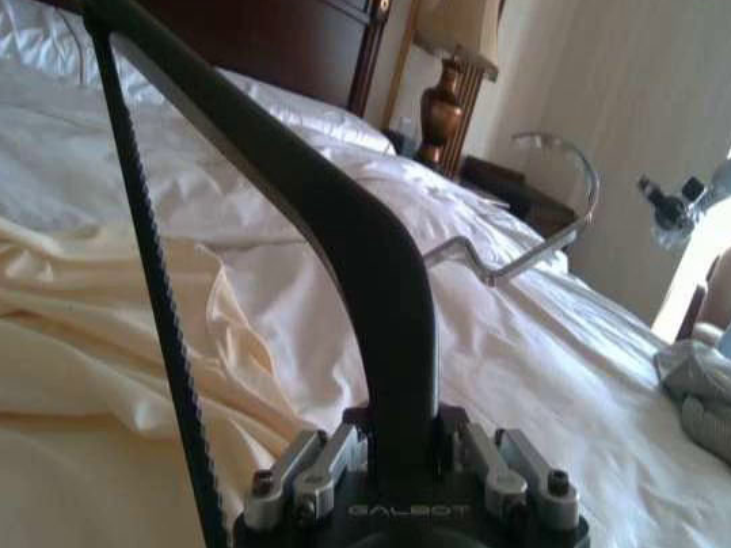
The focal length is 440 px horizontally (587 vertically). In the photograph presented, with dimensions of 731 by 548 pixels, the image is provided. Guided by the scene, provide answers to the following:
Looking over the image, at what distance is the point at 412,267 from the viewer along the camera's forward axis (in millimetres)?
191

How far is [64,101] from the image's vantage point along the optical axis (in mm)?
727

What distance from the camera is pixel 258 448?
32.4 centimetres

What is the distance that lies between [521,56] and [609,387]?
2.490 metres

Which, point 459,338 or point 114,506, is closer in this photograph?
point 114,506

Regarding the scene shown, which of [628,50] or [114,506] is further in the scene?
[628,50]

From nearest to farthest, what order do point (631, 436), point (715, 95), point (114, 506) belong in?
point (114, 506) → point (631, 436) → point (715, 95)

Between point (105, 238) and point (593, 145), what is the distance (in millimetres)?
3205

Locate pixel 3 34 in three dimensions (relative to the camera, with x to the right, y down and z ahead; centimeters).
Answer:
(-75.3, -37.3, 92.1)

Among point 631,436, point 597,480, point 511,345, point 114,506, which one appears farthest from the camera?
point 511,345

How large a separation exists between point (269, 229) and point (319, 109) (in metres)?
1.004

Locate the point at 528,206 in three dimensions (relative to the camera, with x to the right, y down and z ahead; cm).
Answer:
(94.0, -29.1, 252.9)

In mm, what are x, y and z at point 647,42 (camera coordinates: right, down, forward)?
(1835, -1129, 2824)

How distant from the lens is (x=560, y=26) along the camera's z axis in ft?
9.901

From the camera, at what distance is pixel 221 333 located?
1.401 feet

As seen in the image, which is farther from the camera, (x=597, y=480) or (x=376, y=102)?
(x=376, y=102)

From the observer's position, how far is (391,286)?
0.191m

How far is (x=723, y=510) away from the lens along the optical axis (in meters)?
0.530

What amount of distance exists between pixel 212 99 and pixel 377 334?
119 millimetres

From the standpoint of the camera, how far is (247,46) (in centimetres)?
165.7

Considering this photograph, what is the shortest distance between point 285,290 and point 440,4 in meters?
1.815

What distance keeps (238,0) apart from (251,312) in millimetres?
1344

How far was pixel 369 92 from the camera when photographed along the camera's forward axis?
2.122 metres
